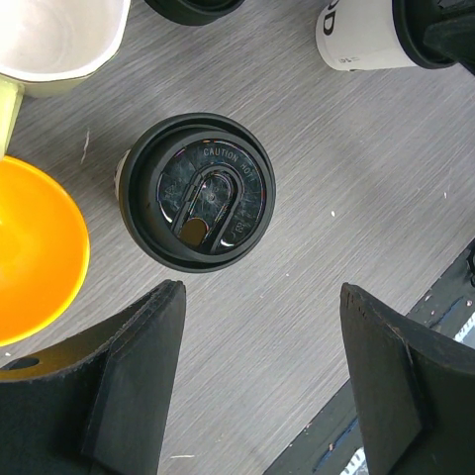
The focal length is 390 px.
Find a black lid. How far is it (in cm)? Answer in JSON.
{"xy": [197, 185], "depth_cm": 20.0}
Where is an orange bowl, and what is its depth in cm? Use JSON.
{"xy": [19, 228], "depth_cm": 24.6}
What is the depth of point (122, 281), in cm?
31.0
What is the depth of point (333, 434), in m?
0.474
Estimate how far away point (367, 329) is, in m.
0.108
